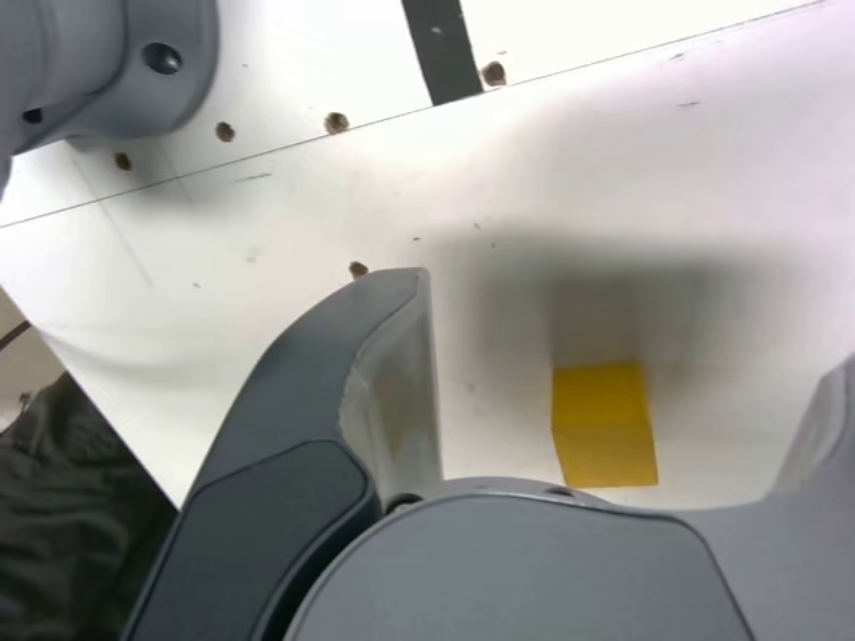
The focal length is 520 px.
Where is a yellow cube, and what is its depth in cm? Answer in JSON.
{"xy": [604, 425], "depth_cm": 21.9}
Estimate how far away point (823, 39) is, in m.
0.161
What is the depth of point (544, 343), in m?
0.246
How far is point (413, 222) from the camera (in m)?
0.225
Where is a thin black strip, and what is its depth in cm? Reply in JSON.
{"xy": [441, 47], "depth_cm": 18.5}
